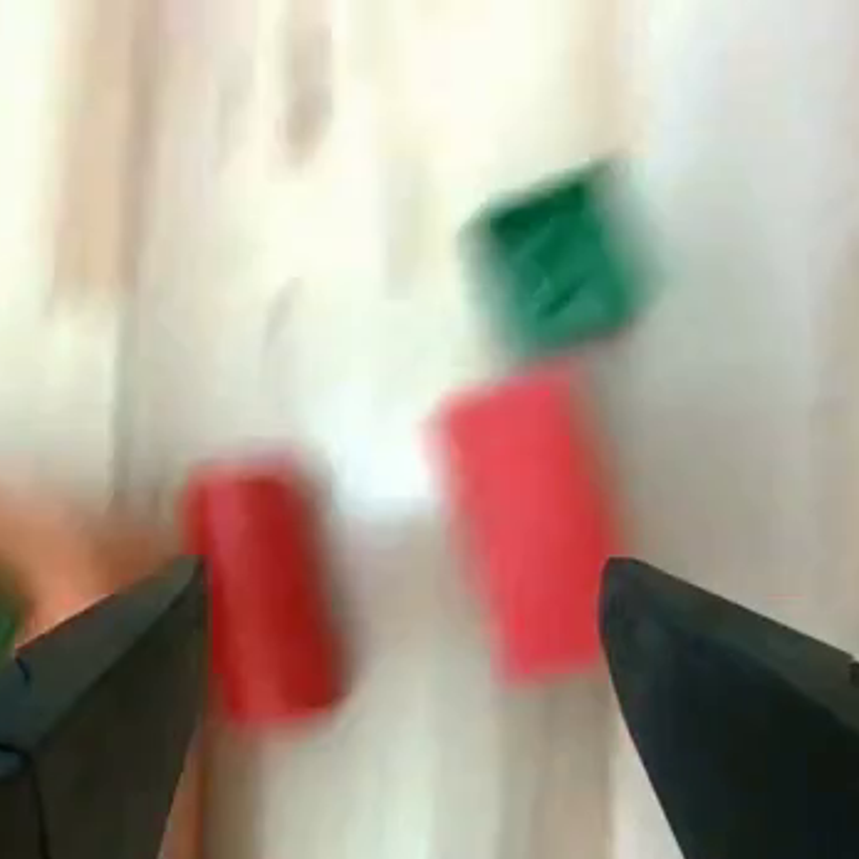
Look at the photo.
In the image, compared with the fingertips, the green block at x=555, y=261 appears higher.
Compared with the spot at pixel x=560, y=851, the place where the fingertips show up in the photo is higher.
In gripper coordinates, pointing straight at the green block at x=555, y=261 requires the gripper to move up.
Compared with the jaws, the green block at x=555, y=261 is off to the right.
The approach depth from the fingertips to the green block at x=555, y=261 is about 8.1 cm.
